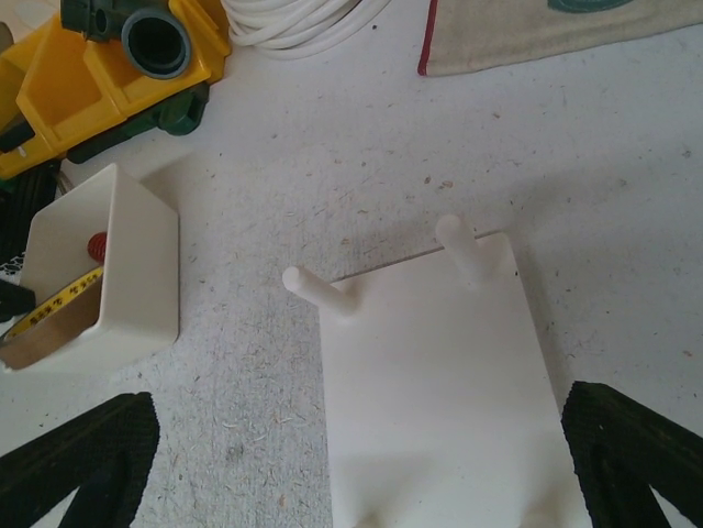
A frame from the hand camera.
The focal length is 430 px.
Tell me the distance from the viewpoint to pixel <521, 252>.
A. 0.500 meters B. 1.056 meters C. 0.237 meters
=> C
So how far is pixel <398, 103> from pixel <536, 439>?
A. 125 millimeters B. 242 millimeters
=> B
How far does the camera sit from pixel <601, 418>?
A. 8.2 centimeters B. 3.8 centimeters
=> A
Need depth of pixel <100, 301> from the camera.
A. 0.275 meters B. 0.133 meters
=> A
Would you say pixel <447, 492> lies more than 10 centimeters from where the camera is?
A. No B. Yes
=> B
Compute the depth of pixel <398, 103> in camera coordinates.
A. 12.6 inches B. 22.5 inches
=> A
